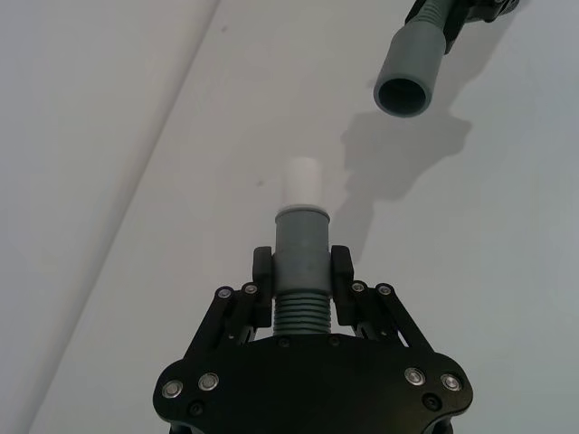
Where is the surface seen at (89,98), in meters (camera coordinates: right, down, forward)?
(-0.212, -0.128, 0.376)

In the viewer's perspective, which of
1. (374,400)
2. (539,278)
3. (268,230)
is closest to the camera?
(374,400)

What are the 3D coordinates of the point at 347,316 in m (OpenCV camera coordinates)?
(0.023, 0.039, 0.141)

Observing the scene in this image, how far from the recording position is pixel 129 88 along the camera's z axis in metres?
0.427

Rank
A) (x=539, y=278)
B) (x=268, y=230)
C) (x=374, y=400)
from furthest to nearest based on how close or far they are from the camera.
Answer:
(x=268, y=230), (x=539, y=278), (x=374, y=400)

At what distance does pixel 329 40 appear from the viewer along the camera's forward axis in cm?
38.2

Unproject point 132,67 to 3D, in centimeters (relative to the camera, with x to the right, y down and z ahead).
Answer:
(-19.0, -18.4, 42.9)

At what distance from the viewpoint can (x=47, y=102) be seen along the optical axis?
1.098ft

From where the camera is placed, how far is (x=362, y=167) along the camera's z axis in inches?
11.79

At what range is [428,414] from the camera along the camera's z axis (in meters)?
0.088

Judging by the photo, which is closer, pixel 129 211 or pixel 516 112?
pixel 516 112

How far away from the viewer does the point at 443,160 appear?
0.915ft

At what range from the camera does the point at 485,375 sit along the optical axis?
207 mm

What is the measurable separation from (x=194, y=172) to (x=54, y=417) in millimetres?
262

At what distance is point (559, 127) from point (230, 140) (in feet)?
0.932

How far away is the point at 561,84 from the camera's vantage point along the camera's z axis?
10.49 inches

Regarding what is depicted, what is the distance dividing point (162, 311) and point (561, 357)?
29.9cm

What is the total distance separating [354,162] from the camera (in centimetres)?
30.5

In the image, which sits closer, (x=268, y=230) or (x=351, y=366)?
(x=351, y=366)

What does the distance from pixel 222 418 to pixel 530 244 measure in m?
0.230

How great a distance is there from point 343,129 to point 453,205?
12.0 centimetres

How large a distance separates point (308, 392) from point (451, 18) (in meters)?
0.197

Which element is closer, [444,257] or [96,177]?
[444,257]
